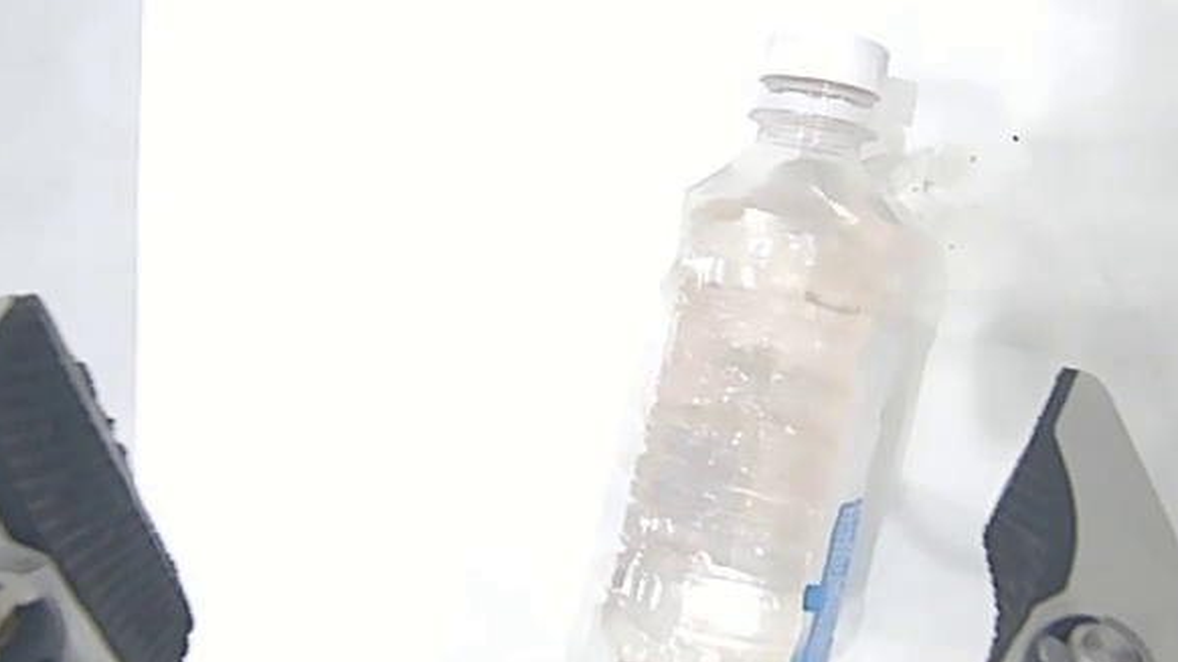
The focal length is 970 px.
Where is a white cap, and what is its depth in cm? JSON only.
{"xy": [851, 65], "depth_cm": 25.2}
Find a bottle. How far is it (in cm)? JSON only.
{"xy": [725, 592], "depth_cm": 28.4}
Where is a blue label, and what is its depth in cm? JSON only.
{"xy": [824, 592], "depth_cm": 23.7}
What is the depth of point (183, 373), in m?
0.355
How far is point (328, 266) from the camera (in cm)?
32.9
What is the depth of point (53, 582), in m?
0.090
